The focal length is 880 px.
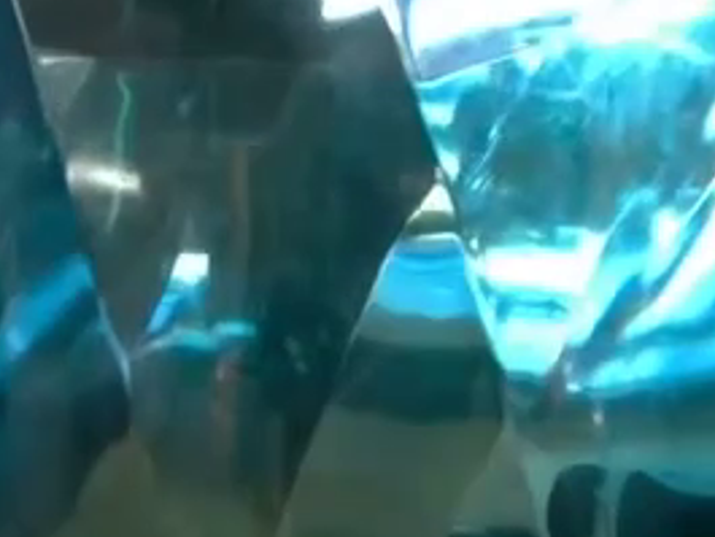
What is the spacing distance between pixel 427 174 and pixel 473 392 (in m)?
0.018

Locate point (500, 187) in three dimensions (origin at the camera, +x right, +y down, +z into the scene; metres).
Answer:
(0.011, -0.006, 0.073)

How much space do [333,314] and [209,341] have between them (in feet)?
0.036

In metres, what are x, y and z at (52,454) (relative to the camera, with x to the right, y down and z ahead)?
(-0.026, 0.016, 0.072)

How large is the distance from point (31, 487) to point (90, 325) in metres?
0.015

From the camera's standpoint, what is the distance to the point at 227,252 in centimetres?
7.4

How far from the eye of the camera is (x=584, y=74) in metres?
0.073

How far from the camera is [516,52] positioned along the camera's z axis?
72mm

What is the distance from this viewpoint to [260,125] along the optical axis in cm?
7.2

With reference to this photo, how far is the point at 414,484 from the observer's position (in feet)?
0.242

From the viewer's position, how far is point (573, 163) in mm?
73

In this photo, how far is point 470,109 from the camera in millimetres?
73

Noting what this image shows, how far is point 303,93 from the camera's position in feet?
0.236

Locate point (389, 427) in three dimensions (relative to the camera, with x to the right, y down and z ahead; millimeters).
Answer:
(3, 14, 74)

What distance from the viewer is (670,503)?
73mm

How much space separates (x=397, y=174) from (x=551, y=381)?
21mm

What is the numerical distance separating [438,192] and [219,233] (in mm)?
18
